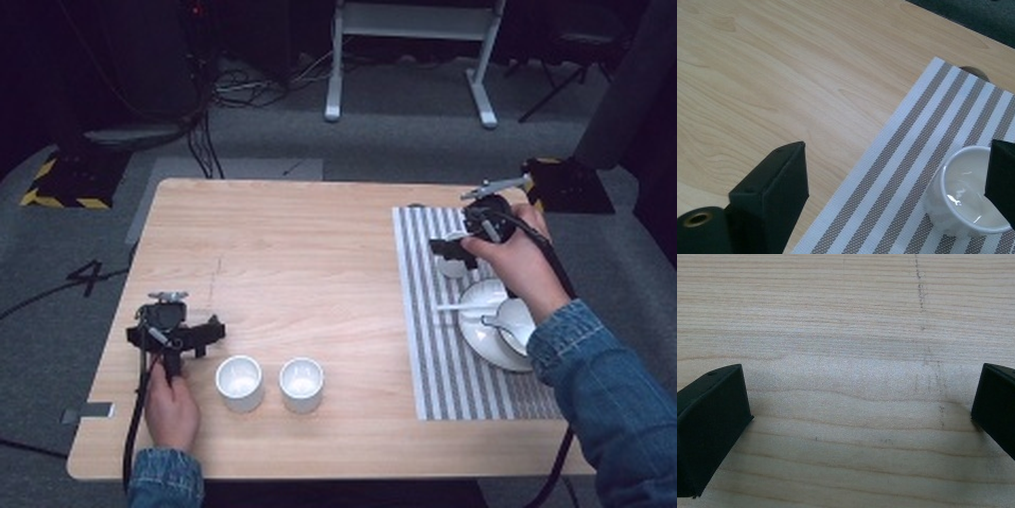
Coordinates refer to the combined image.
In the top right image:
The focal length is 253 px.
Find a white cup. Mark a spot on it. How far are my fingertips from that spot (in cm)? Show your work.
Where the fingertips would meet: pixel (895, 152), depth ~ 11.2 cm
White cup: pixel (963, 202), depth ~ 22.3 cm
Forward = object depth - fingertip depth = 22.3 - 11.2 = 11.1 cm
Right of the fingertips ~ 6.9 cm
Down from the fingertips ~ 5.1 cm
Total distance = sqrt(forward**2 + right**2 + down**2) = sqrt(11.1**2 + 6.9**2 + 5.1**2) = 14.0 cm
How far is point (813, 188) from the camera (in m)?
0.244
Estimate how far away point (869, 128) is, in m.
0.273
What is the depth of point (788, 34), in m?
0.330
